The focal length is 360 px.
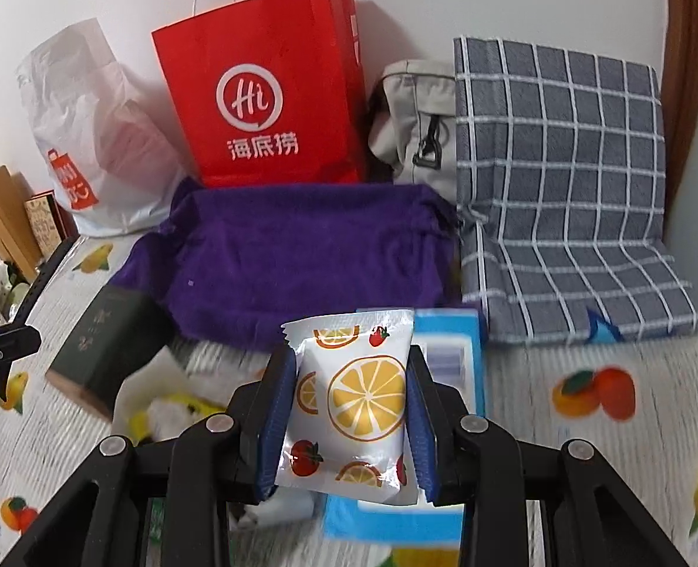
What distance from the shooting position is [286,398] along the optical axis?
0.098 m

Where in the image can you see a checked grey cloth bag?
[563, 192]

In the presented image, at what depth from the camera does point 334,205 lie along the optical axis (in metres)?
0.434

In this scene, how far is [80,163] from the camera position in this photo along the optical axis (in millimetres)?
358

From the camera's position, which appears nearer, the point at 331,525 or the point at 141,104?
the point at 331,525

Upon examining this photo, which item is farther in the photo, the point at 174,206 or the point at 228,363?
the point at 174,206

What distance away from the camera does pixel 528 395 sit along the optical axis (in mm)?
252

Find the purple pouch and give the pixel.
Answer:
(305,256)

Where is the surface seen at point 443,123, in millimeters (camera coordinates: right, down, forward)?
(105, -176, 364)

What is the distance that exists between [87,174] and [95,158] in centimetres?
3.5

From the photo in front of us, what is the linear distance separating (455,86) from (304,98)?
0.542ft

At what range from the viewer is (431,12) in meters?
0.366

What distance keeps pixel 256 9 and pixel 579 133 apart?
363 mm

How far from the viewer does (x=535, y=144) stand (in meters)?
0.300

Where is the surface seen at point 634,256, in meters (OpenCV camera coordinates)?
(0.318, -0.025, 0.309)

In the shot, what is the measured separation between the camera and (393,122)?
391 mm

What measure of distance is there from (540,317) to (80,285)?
56.6 centimetres

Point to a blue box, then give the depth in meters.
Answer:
(449, 351), 0.226 meters

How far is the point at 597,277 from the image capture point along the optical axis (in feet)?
0.979

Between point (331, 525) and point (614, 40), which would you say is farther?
point (614, 40)
